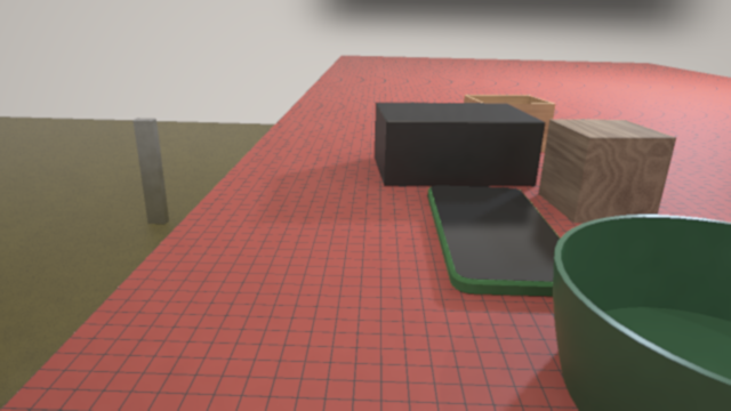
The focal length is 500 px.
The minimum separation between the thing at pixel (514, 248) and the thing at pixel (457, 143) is 1.9 cm.
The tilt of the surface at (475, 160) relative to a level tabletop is 90°.
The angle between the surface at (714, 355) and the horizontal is 0°.
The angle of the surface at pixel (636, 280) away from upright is 13°.
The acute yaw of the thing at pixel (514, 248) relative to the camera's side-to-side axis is 89°.
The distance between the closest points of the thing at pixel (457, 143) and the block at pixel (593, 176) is 1.7 cm.
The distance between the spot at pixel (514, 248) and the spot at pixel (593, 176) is 8.8 cm.
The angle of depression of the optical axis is 21°.
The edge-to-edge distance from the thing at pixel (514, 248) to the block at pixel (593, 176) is 1.8 cm.
